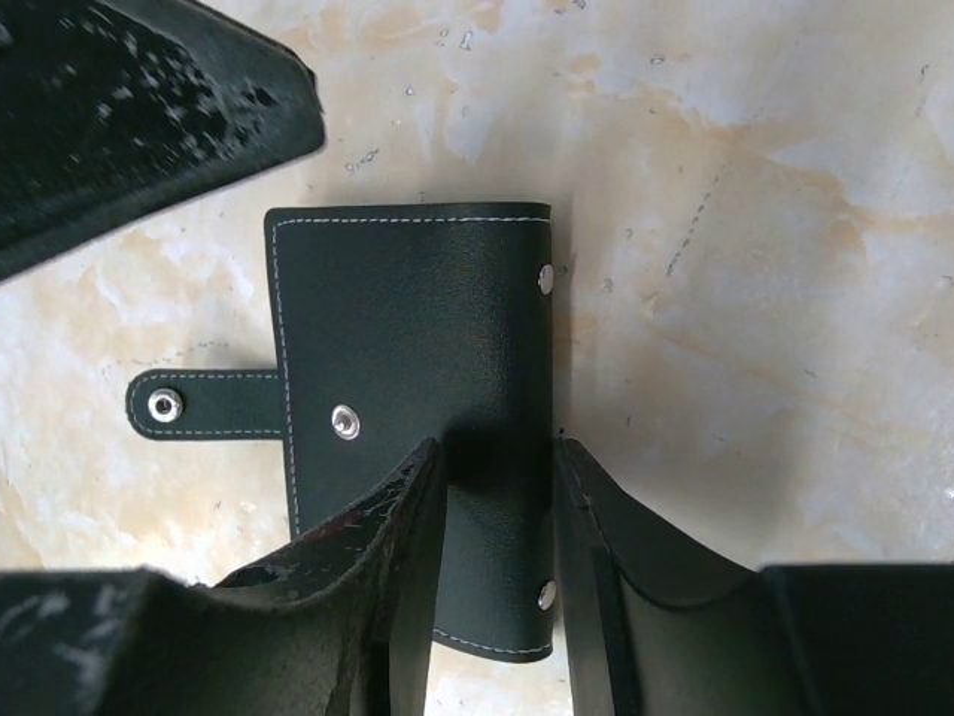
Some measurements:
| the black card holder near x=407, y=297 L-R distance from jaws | Left by 2.2 centimetres. |
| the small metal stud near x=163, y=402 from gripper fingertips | 10.7 centimetres. |
